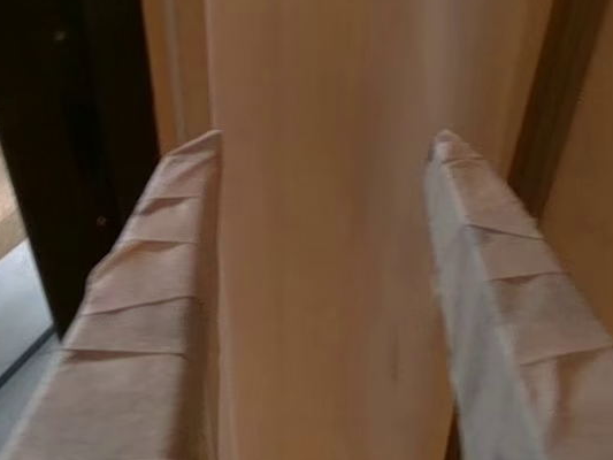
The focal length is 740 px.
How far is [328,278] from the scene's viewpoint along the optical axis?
1.367 ft

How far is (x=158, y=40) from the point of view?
486mm

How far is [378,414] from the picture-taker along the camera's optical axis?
1.445 feet

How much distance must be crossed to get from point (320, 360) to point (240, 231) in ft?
0.355

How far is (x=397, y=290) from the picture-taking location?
36.2 centimetres

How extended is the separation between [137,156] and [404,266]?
266 millimetres

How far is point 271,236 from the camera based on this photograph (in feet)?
1.342

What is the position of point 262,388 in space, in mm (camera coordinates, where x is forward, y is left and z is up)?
(501, 30, -107)

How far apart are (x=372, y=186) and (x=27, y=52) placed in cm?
28.7

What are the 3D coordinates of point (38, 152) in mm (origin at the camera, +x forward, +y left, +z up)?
(551, 206, 58)

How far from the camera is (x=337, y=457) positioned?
1.741 ft

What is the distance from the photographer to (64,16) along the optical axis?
0.481m

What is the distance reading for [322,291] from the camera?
1.399 ft

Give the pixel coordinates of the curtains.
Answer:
(332, 5)
